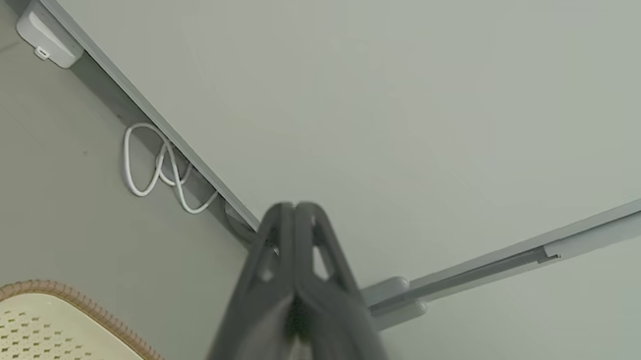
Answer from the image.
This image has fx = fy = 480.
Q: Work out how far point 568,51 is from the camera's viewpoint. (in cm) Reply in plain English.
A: The distance from the camera to point 568,51 is 65.5 centimetres.
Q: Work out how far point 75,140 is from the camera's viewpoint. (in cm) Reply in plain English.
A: The distance from the camera to point 75,140 is 69.4 centimetres.
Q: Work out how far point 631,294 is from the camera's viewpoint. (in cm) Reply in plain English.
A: The distance from the camera to point 631,294 is 89.6 centimetres.
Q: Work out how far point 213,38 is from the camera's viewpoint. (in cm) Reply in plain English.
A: The distance from the camera to point 213,38 is 68.3 centimetres.
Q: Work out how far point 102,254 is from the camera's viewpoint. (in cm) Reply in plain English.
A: The distance from the camera to point 102,254 is 64.8 centimetres.
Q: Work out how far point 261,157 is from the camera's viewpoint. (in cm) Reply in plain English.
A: The distance from the camera to point 261,157 is 79.7 centimetres.
